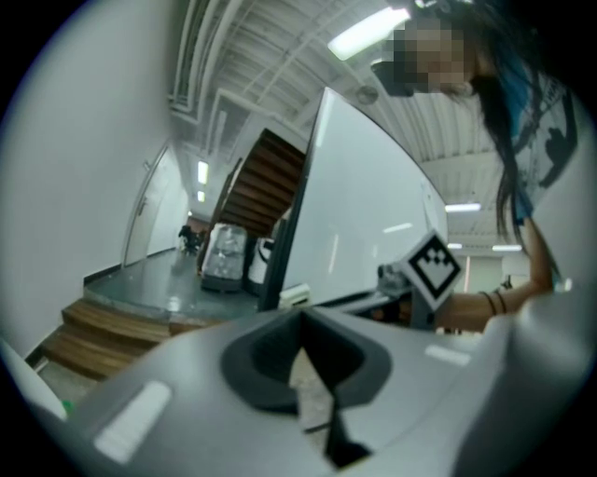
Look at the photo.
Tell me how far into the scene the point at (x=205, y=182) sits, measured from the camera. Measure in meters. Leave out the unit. 3.30
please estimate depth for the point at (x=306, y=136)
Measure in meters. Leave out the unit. 1.64
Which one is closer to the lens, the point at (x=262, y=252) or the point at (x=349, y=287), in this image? point at (x=349, y=287)
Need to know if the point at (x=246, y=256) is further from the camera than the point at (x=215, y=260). Yes
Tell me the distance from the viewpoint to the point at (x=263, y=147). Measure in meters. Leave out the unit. 1.97
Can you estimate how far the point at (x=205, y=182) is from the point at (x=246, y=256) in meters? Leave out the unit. 2.58
